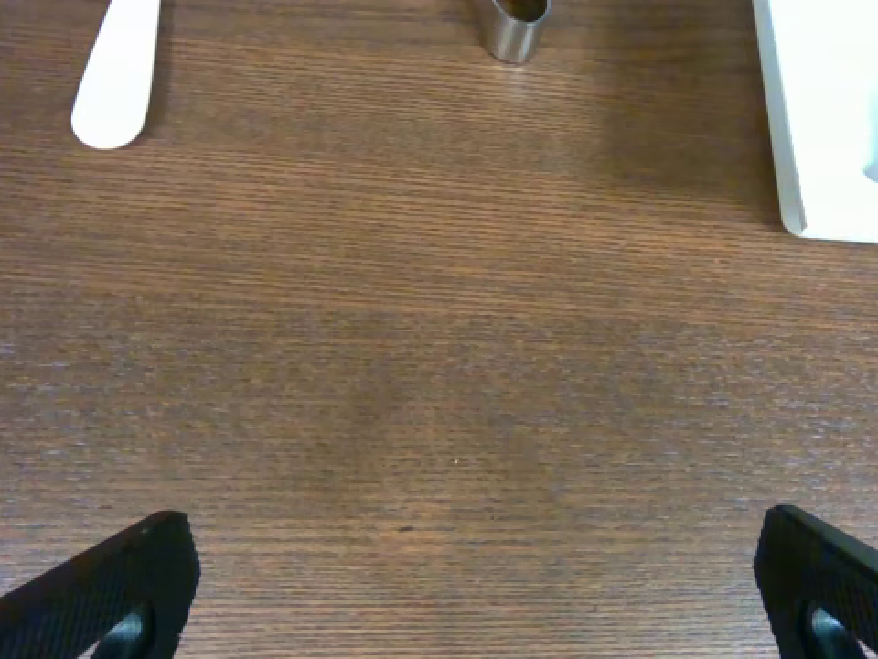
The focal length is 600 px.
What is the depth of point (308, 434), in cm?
17.1
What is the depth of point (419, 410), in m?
0.17
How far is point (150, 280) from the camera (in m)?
0.18
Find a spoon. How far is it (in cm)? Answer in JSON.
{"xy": [110, 103], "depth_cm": 19.2}
